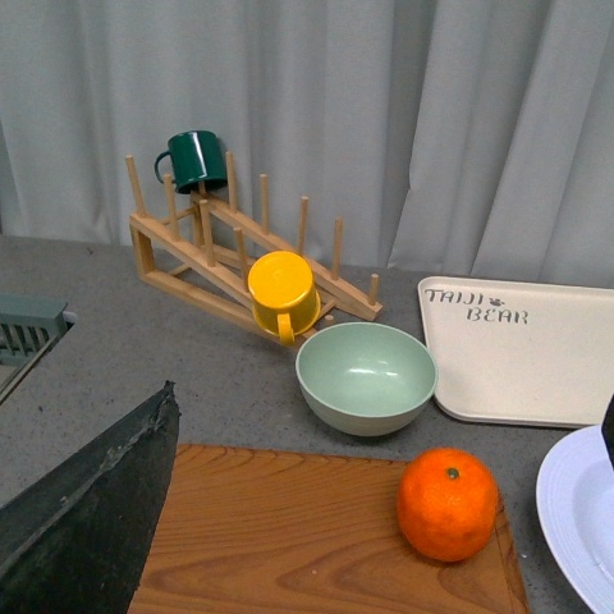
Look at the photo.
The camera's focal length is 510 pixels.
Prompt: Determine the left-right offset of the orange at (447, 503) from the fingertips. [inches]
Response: Right by 2.5 inches.

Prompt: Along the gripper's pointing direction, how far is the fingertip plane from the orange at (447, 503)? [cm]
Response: 15.7 centimetres.

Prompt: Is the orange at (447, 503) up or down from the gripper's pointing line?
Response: Down.

